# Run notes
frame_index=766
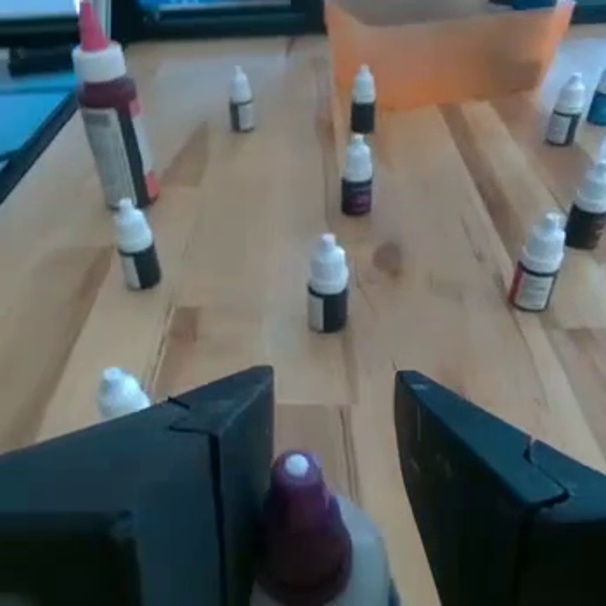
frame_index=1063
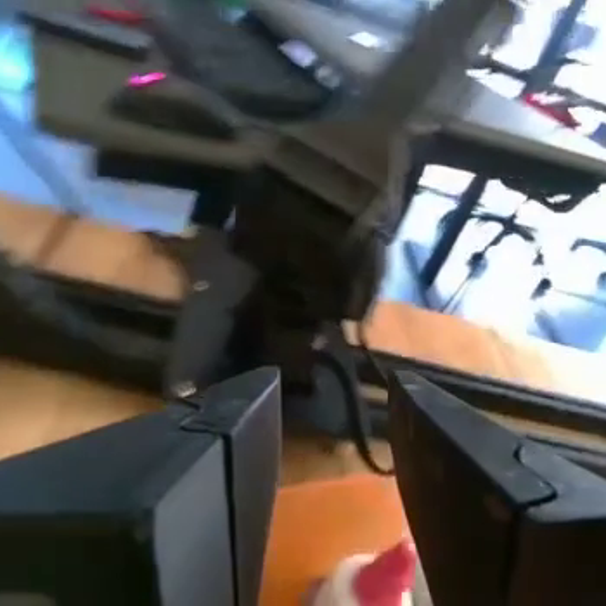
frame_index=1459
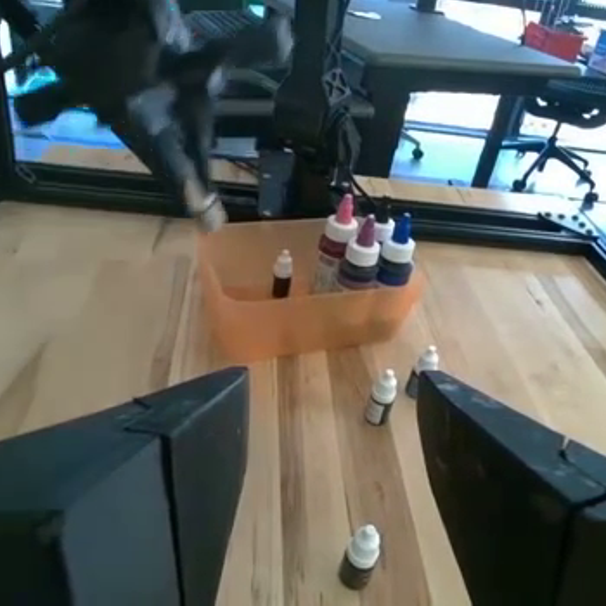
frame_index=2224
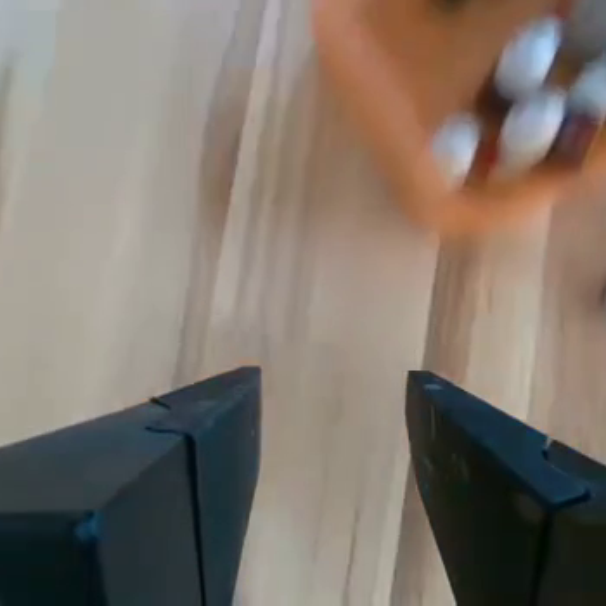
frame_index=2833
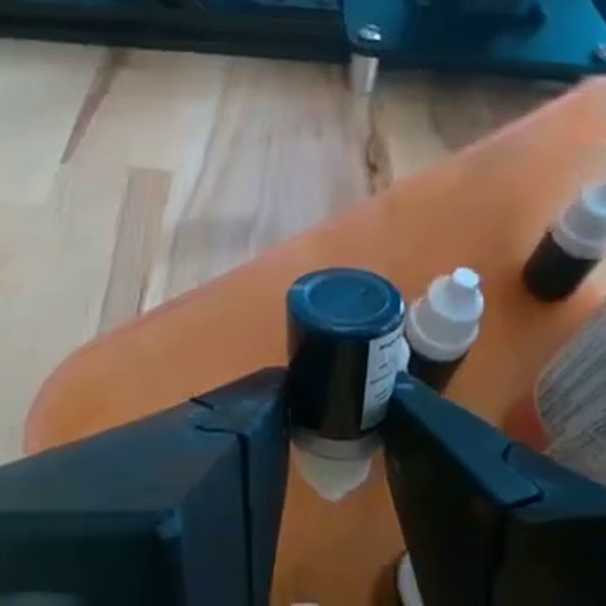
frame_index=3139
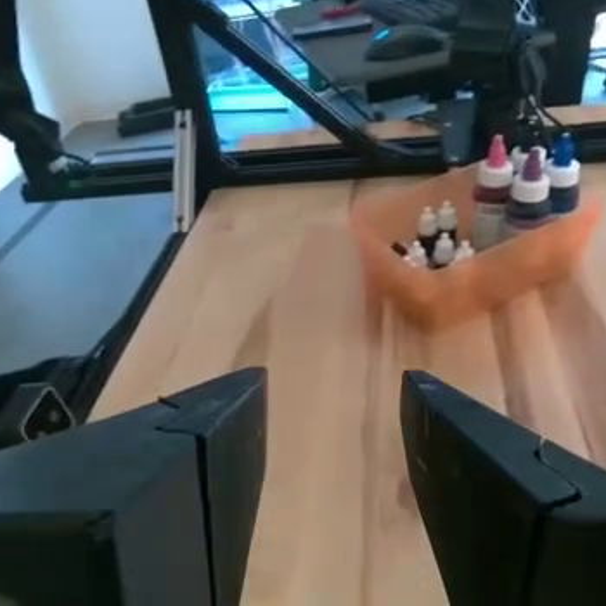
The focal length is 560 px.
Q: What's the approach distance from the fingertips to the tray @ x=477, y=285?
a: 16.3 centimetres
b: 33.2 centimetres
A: b: 33.2 centimetres
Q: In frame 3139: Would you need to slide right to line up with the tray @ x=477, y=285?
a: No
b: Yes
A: b: Yes
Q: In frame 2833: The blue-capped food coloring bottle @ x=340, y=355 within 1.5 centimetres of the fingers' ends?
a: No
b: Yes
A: a: No
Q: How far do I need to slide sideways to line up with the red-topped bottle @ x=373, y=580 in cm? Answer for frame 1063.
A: right by 1.4 centimetres
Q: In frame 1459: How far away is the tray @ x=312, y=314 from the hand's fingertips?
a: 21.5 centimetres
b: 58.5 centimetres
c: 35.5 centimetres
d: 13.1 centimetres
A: c: 35.5 centimetres
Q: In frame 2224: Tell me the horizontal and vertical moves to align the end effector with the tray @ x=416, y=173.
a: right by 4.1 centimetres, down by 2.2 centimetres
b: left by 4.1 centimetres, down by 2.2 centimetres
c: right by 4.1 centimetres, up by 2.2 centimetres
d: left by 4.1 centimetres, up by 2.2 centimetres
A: c: right by 4.1 centimetres, up by 2.2 centimetres
